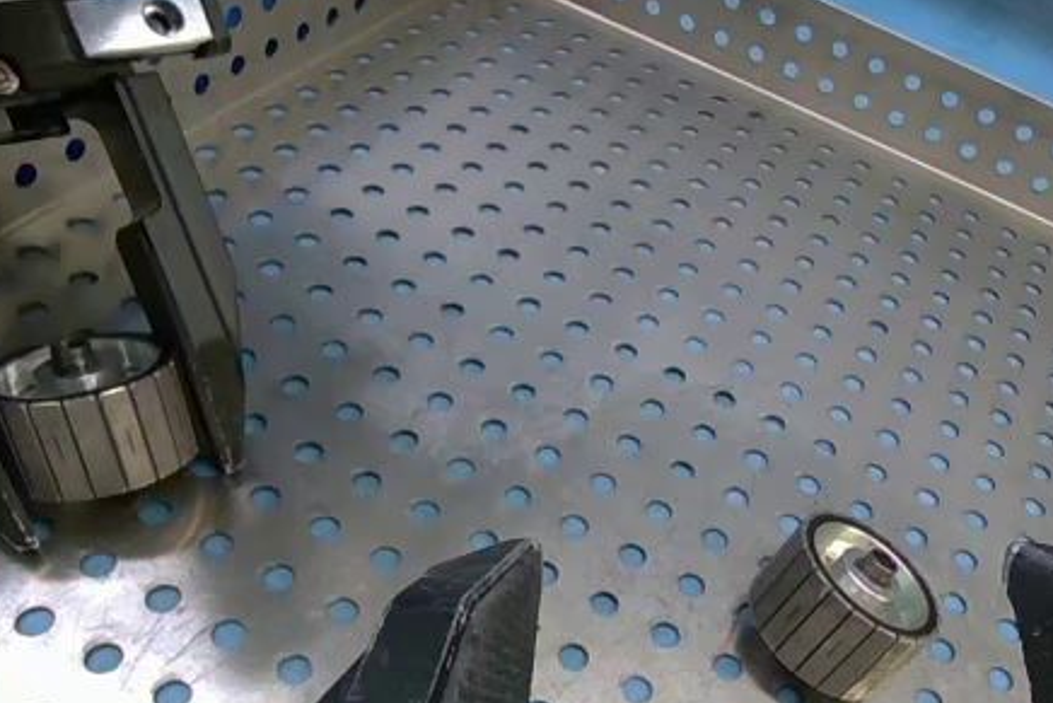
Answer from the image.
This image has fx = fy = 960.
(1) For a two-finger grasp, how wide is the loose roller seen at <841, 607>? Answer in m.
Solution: It measures about 0.033 metres.
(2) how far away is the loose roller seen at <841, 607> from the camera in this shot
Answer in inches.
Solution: That's 7.4 inches.
